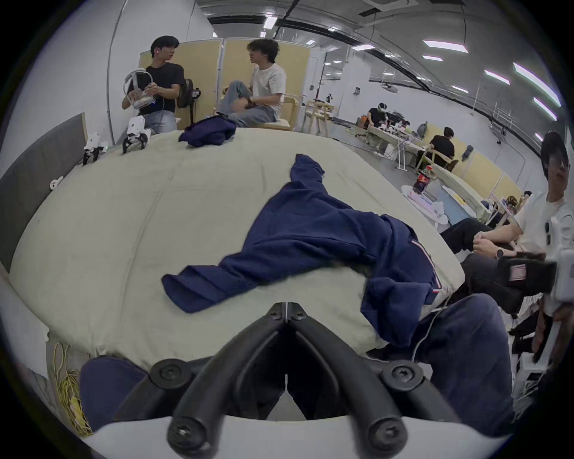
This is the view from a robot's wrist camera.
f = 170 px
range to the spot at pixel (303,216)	36 cm
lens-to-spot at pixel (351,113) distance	605 cm
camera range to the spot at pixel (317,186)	45 cm
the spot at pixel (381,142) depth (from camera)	332 cm
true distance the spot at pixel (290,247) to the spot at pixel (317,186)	25 cm
